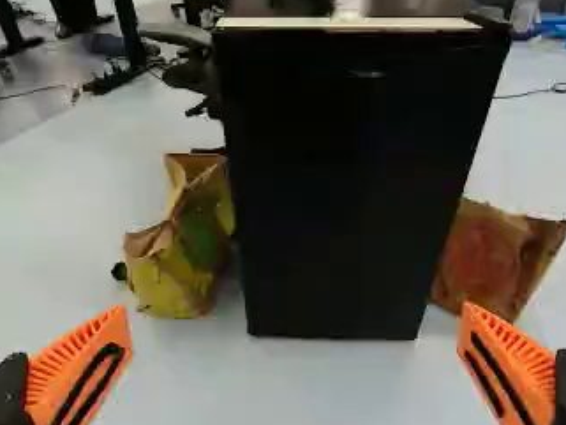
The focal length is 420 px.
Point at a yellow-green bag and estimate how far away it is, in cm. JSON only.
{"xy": [178, 246], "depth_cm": 113.6}
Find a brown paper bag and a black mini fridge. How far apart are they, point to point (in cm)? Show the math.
Brown paper bag: pixel (496, 256), depth ≈ 110.0 cm
Black mini fridge: pixel (353, 178), depth ≈ 79.5 cm
Offset in the image plane ≈ 45.2 cm
Depth offset = 110.0 - 79.5 = 30.5 cm
Straight-line distance = √(offset in the image plane² + depth offset²) = √(45.2² + 30.5²) = 54.5 cm
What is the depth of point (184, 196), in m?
1.176
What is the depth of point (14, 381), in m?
0.127
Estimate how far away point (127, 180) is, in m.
1.696
